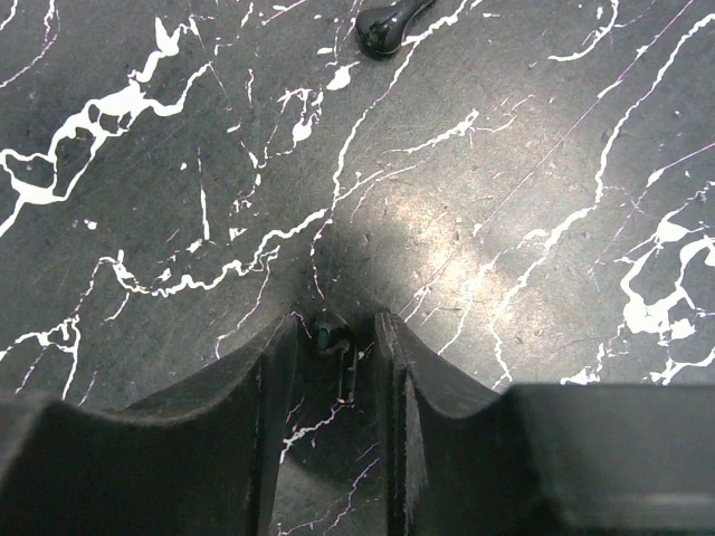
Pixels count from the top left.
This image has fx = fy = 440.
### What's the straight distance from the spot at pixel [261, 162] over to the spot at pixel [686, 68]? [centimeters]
My estimate is 14.7 centimeters.

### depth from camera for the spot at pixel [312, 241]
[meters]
Roughly 0.153 meters.

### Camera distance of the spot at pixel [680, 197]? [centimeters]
That's 14.9 centimeters.

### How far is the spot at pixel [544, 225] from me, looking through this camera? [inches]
Close to 5.9 inches.

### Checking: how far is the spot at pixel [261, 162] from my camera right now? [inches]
Its depth is about 6.0 inches.

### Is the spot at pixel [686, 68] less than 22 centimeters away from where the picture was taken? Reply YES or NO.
YES

